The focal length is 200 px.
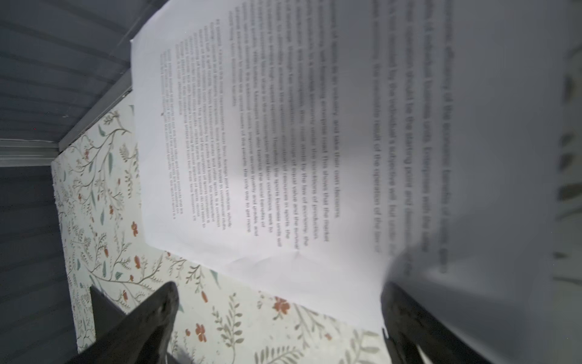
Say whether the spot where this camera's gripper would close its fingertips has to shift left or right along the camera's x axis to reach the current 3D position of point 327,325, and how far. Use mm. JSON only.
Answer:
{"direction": "right", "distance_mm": 27}

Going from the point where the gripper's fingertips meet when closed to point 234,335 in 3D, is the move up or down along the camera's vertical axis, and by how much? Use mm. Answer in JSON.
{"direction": "down", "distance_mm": 67}

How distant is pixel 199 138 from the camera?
165mm

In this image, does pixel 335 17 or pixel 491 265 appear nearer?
pixel 491 265

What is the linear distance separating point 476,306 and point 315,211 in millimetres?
74

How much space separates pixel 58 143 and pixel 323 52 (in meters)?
0.68

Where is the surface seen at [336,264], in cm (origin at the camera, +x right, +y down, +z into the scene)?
(3.0, 4.4, 11.1)

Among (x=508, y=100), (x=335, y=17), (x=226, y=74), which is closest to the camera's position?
(x=508, y=100)

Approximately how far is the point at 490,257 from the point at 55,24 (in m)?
0.35

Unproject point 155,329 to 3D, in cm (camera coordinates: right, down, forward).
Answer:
(-4.6, 5.2, 7.5)

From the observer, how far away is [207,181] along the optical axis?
0.541ft

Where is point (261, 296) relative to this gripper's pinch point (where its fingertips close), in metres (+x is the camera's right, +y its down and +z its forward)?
(-0.013, 0.028, 0.048)

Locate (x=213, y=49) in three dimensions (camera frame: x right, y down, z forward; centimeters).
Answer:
(-4.9, -8.7, 14.8)

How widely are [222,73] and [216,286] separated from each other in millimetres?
156

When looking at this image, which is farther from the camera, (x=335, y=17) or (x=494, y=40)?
(x=335, y=17)

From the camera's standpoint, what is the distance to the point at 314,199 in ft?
0.38

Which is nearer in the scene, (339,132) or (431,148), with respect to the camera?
(431,148)

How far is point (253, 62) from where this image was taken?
13.0 centimetres

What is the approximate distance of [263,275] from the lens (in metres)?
0.14

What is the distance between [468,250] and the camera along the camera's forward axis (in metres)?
0.08

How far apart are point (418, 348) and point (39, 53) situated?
394 millimetres

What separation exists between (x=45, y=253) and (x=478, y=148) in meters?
0.76

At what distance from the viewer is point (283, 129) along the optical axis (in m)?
0.12

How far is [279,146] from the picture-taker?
0.408 ft

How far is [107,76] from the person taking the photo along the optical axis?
277mm

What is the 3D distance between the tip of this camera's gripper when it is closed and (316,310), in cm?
4.1

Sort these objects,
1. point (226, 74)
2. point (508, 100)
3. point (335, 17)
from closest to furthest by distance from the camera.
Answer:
point (508, 100), point (335, 17), point (226, 74)
